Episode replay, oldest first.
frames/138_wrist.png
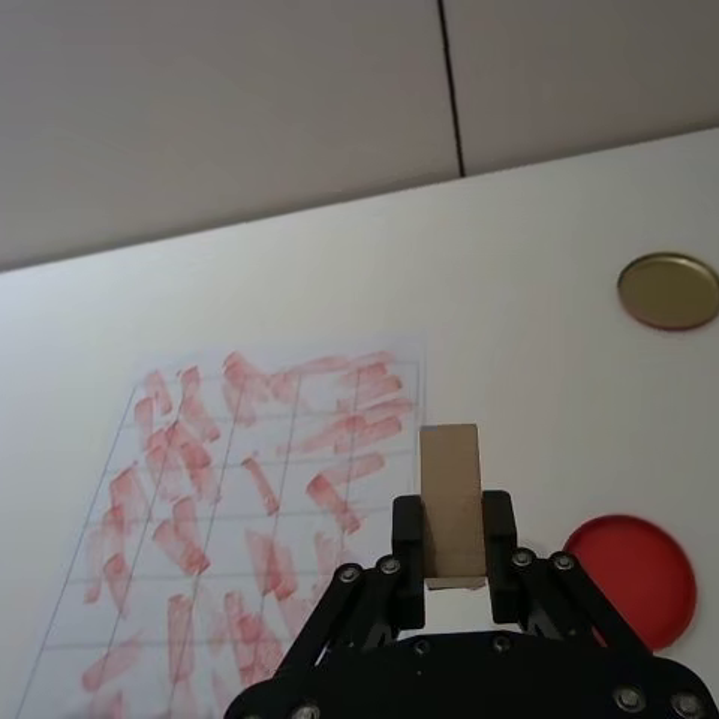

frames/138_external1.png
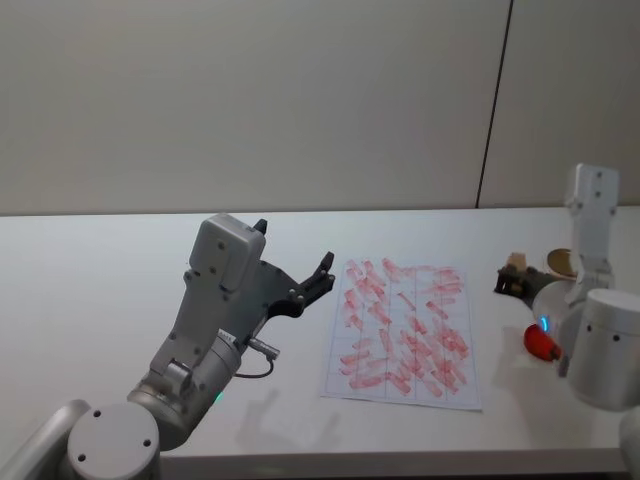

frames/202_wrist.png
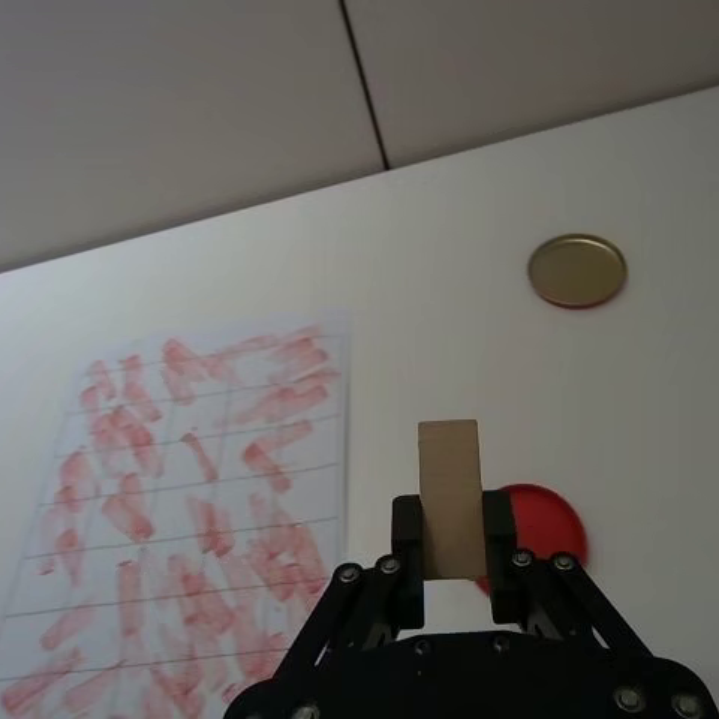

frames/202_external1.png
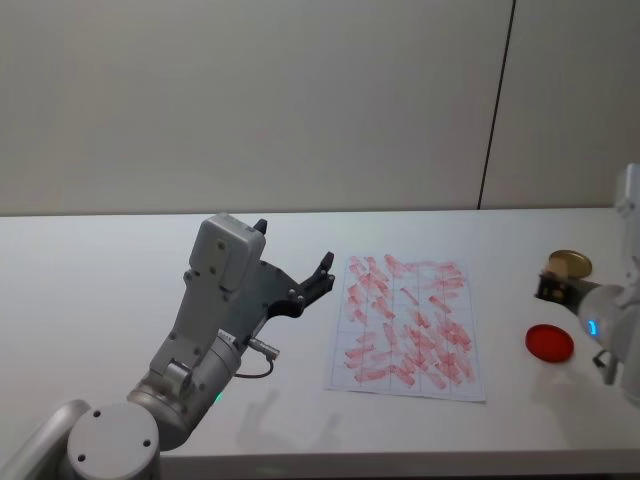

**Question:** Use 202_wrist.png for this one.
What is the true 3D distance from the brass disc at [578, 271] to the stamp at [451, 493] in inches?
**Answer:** That's roughly 10.7 in.

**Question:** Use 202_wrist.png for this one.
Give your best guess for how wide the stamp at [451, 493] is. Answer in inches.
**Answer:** Around 0.7 in across.

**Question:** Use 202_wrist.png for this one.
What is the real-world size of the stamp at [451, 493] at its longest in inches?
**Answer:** Best guess, 1.7 in.

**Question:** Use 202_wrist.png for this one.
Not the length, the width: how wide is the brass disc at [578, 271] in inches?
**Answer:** It's about 2.6 in across.

